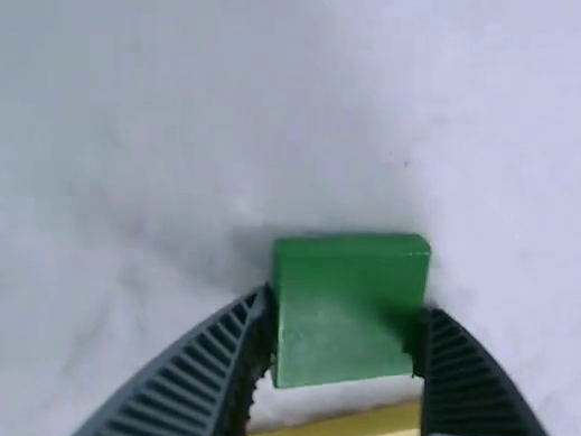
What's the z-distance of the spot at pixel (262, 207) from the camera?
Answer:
Close to 12.1 cm.
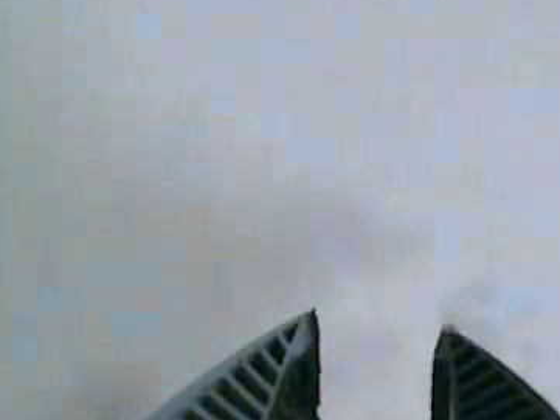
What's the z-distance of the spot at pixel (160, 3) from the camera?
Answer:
Close to 18.7 cm.
